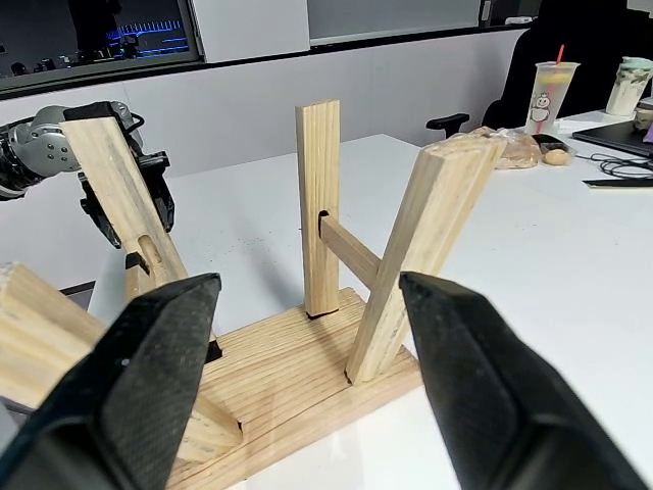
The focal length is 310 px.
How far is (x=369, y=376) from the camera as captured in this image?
0.825 ft

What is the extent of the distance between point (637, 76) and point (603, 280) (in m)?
0.772

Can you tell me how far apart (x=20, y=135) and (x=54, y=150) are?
0.036 m

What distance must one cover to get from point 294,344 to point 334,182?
156mm

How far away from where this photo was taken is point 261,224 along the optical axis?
0.552 m

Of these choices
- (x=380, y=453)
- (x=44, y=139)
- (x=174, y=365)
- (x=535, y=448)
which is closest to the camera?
(x=535, y=448)

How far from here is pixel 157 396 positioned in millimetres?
65

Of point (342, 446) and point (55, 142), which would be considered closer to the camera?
point (342, 446)

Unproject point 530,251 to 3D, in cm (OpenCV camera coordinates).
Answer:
(27.4, -1.4, 40.8)

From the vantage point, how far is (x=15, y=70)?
1.035 meters

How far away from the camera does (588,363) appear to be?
0.275 metres

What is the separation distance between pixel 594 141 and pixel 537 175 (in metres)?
0.230

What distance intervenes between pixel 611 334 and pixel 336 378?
0.883 ft

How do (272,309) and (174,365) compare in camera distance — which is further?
(272,309)

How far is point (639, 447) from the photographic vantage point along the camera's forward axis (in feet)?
0.714

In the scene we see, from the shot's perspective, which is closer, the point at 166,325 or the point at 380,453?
the point at 166,325

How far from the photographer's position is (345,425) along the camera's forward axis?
0.237 m

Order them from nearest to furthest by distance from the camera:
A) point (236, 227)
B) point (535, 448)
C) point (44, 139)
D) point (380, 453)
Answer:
point (535, 448), point (380, 453), point (44, 139), point (236, 227)

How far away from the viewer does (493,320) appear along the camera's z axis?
0.065 metres

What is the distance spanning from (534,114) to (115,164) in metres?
0.826

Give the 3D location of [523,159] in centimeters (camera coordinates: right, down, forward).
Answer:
(39.5, -20.1, 60.6)

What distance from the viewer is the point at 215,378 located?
0.913 feet

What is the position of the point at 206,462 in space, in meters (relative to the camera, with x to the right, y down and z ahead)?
(-0.080, 0.140, 0.217)
